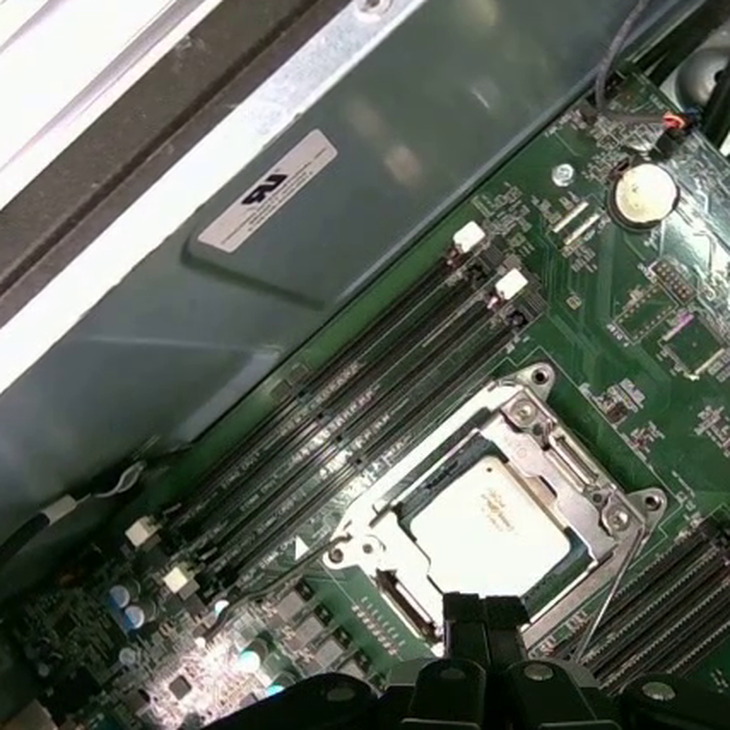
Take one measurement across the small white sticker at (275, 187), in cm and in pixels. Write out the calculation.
Physical size ≈ 3.0 cm
Edges: (212, 246), (327, 139)
Size in the image = √((327 - 212)² + (246 - 139)²) = 157 px
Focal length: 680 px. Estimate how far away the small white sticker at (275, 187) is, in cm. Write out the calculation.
Distance from the camera = focal length × physical size / size in the image = 680 × 3.0 / 157 = 13.0 cm
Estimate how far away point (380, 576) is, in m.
0.229
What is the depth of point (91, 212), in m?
0.090
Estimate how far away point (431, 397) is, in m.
0.231
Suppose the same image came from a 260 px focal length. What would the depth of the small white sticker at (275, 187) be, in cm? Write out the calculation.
Distance from the camera = focal length × physical size / size in the image = 260 × 3.0 / 157 = 5.0 cm
